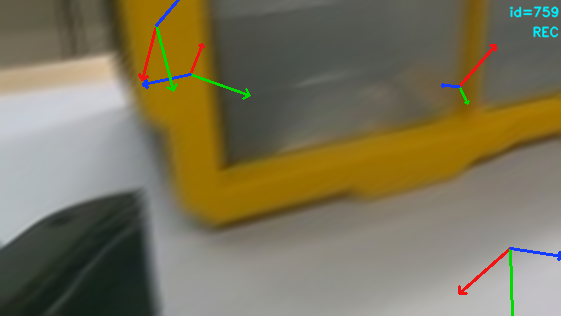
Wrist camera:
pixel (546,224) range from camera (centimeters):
28.5
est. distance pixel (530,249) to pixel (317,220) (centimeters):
9.0
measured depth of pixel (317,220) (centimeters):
30.1
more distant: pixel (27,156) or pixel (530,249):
pixel (27,156)
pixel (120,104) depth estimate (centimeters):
41.3
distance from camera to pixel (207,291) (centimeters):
26.5
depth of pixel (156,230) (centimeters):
30.3
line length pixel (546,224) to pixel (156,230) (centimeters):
16.4
